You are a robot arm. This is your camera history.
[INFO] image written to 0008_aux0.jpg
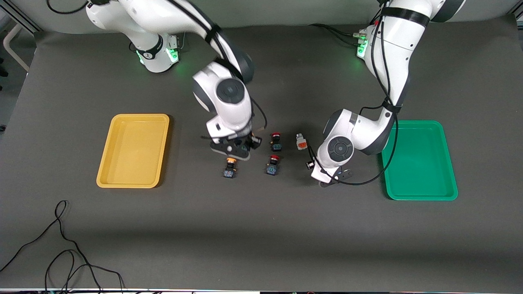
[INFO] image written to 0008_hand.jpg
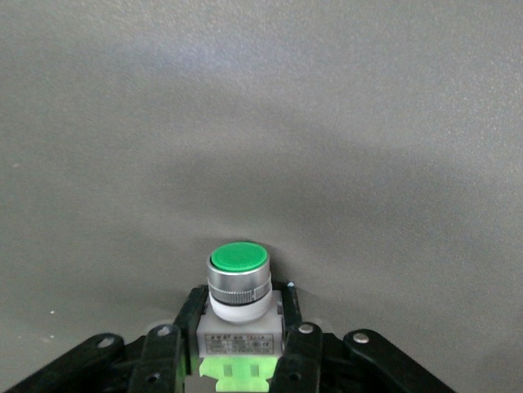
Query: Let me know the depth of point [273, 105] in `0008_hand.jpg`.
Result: It's roughly 12.9 cm from the lens.
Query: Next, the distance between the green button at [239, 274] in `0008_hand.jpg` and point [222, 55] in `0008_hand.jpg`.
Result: Around 8.7 cm.
